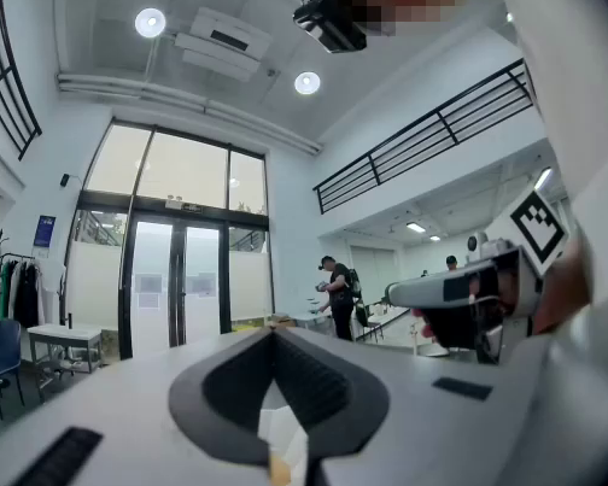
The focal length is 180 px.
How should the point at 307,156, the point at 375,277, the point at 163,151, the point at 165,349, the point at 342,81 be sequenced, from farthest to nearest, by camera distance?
1. the point at 375,277
2. the point at 307,156
3. the point at 342,81
4. the point at 163,151
5. the point at 165,349

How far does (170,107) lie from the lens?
8.481 feet

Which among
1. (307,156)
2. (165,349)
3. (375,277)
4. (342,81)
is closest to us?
(165,349)

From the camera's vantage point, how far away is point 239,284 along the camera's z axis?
3.12 m

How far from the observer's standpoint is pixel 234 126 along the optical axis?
138.11 inches

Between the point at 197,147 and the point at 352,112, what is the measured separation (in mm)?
3772

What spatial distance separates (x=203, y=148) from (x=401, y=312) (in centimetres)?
779.7

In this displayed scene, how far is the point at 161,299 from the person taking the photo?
86.65 inches

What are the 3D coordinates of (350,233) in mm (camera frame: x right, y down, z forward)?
(1333, -273, 5234)

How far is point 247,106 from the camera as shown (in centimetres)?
380.5

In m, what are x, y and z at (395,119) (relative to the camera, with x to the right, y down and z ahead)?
(1.872, -2.401, 3.103)

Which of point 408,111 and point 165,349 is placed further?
point 408,111

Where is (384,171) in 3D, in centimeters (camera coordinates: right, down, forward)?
(155.7, -134.3, 329.7)

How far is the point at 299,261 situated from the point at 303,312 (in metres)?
1.05

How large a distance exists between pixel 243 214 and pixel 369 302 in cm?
442.9

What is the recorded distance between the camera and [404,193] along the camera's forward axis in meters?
2.93

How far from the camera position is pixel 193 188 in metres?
2.99

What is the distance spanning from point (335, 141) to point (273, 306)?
4.22 meters

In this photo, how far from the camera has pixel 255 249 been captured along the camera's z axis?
3.52 meters

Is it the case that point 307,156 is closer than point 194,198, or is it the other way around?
point 194,198

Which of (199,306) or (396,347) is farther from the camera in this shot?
(396,347)

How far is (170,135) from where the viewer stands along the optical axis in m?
2.87

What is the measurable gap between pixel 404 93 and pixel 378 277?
205.09 inches
